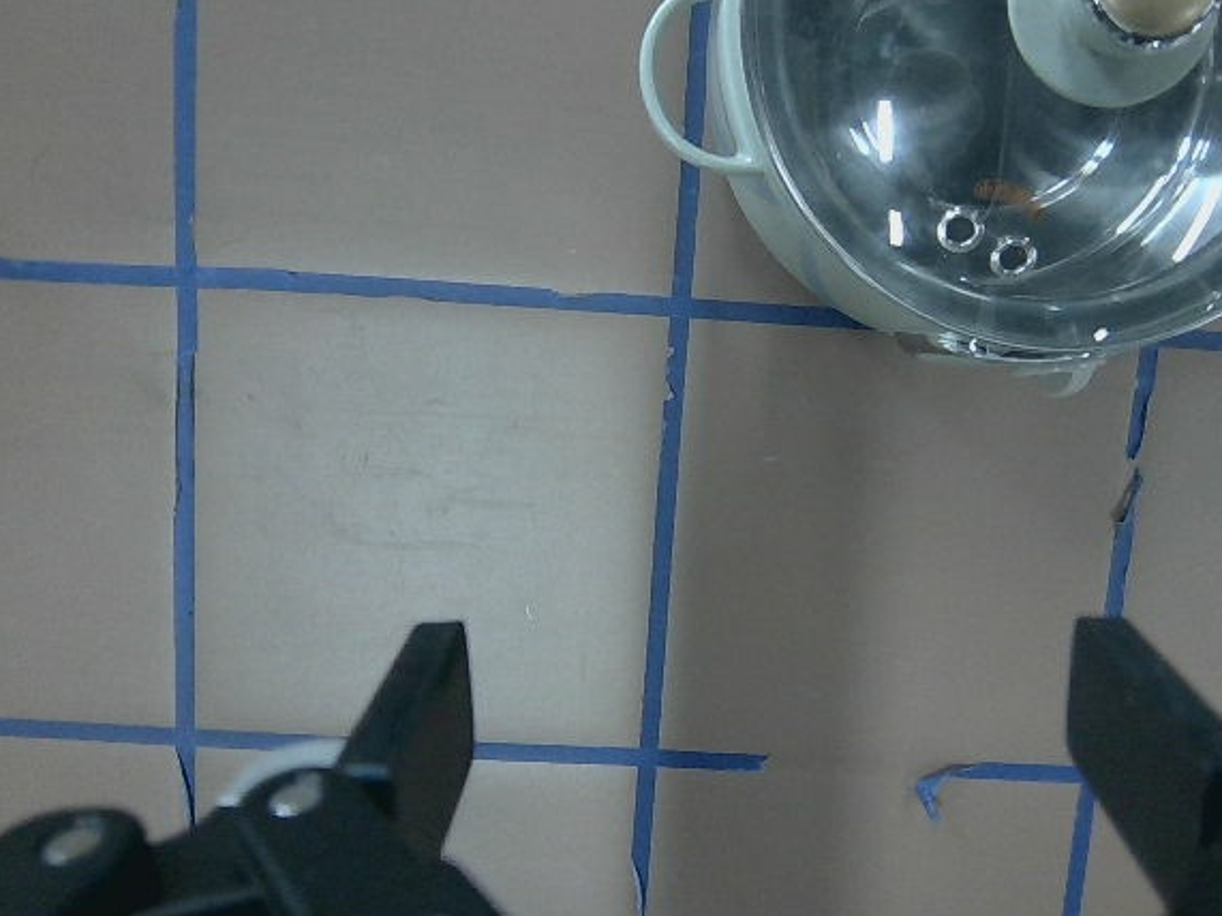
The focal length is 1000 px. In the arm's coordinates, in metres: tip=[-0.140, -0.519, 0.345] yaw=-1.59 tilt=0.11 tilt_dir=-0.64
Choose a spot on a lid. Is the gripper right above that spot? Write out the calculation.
Lid: at (1047, 163)
Where the gripper would land: (689, 405)
Error right in the image: about 0.159 m
Error up in the image: about 0.111 m
Image right, in the arm's axes = (cos(yaw), sin(yaw)) = (cos(-1.59), sin(-1.59)) = (-0.019, -1.000)
Image up, in the arm's axes = (-sin(yaw), cos(yaw)) = (1.000, -0.019)
Move = error right * image right + error up * image up = 0.159 * (-0.019, -1.000) + 0.111 * (1.000, -0.019) = (0.108, -0.161) m
New position = tip + move = (-0.140, -0.519) + (0.108, -0.161) = (-0.032, -0.680) m
Length of the move = sqrt(0.108^2 + (-0.161)^2) = 0.194 m
Lined up (within 0.02 m)? 0.194 >= 0.02, so no
